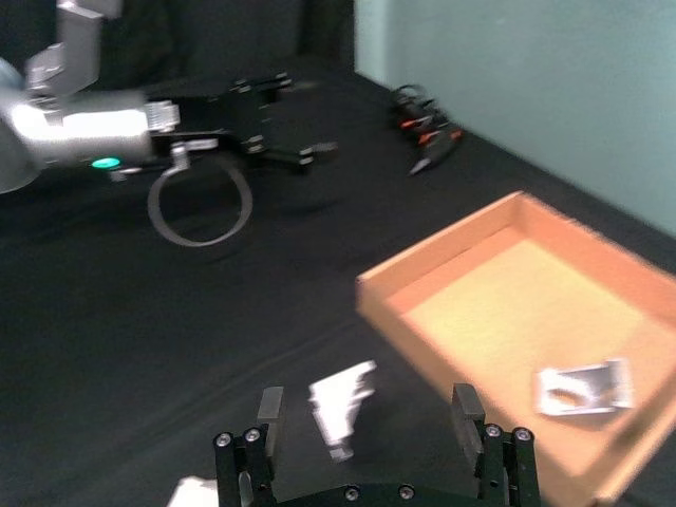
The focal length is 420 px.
### Tell me the distance between the camera and pixel (27, 402). In centimetres, please.
I'd estimate 28.5 cm.

### Please identify which of pixel (18, 411) and pixel (420, 39) is nearest the camera.
It's pixel (18, 411).

### I want to know how far pixel (83, 487) is from the camera. In centimetres, please.
About 24.7 cm from the camera.

### distance from camera to pixel (352, 93), in centimetres?
I'd estimate 67.3 cm.

